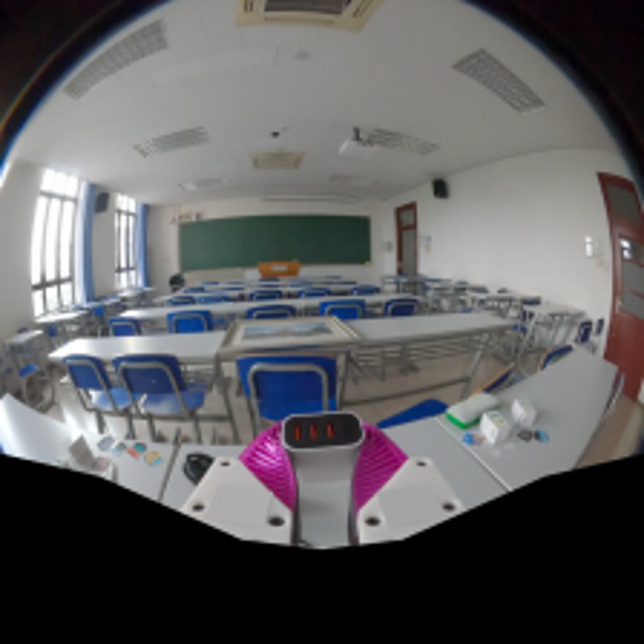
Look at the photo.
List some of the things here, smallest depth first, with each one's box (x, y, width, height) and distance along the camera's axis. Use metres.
- black computer mouse: [184, 454, 29, 29], 0.343 m
- blue chair: [112, 354, 95, 89], 0.923 m
- blue chair: [236, 356, 100, 78], 0.942 m
- blue chair: [109, 316, 32, 20], 1.551 m
- blue chair: [244, 305, 52, 14], 1.766 m
- blue chair: [167, 310, 60, 24], 1.797 m
- blue chair: [319, 299, 46, 20], 1.972 m
- black wall speaker: [434, 178, 14, 20], 4.455 m
- blue curtain: [135, 204, 15, 84], 4.923 m
- wooden podium: [259, 262, 40, 17], 5.479 m
- brown door: [397, 204, 20, 72], 6.272 m
- green chalkboard: [178, 216, 193, 54], 6.425 m

